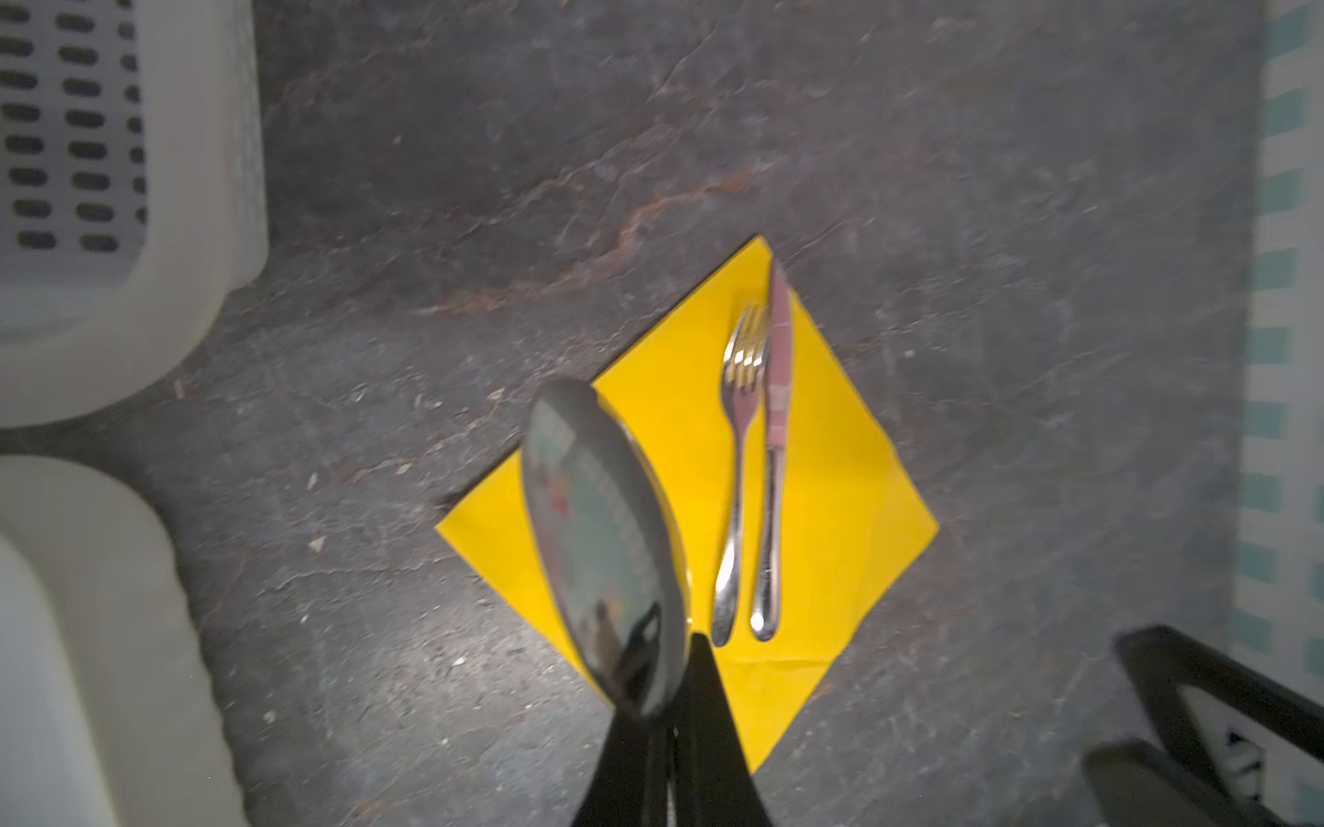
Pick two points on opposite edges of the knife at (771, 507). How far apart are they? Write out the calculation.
True span ≈ 18.4 cm
Edges: (764, 641), (785, 274)
Span in pixels = √((785 - 764)² + (641 - 274)²) = 368 px
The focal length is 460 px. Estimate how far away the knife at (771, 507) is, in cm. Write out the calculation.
Distance from the camera = focal length · true span / span in pixels = 460 · 18.4 / 368 = 23.0 cm
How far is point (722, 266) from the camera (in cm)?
23.5
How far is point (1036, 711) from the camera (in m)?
0.324
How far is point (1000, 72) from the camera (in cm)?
28.2
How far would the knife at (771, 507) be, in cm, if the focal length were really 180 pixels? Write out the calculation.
Distance from the camera = focal length · true span / span in pixels = 180 · 18.4 / 368 = 9.0 cm
